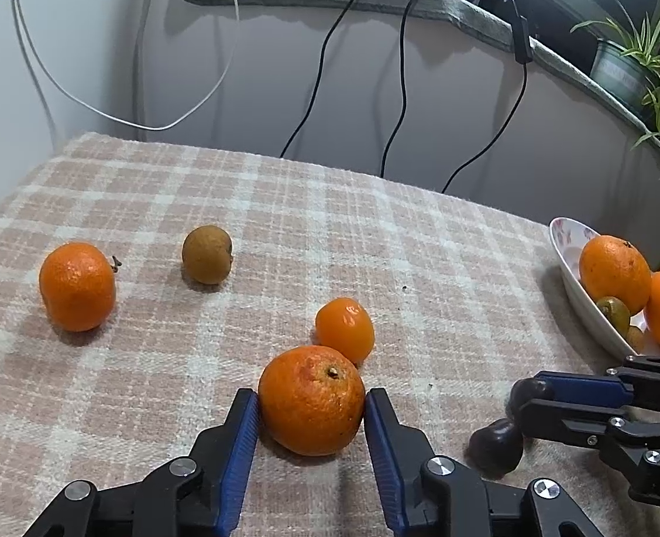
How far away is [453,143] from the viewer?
463 millimetres

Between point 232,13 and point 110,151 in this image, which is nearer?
point 110,151

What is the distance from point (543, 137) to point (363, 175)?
1.201 feet

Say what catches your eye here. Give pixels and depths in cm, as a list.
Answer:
- large tangerine (312,399): 10.4 cm
- checked cloth (378,245): 21.6 cm

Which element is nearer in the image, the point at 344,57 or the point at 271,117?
the point at 344,57

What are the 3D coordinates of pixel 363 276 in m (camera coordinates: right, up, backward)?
(0.018, -0.004, -0.194)

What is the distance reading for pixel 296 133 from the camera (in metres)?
0.442

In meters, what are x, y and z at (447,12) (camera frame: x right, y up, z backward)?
(0.137, 0.298, -0.321)

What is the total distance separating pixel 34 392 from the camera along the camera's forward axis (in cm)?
9.8

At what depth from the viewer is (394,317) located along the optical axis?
0.583 ft

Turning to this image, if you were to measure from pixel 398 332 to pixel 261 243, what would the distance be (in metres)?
0.086

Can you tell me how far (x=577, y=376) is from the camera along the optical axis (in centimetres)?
14.9

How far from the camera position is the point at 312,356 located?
11.6cm

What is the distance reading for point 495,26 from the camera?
13.39 inches

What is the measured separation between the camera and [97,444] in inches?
3.70

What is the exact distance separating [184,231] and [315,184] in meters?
0.105

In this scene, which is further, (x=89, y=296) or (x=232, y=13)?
(x=232, y=13)

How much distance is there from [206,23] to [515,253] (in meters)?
0.400
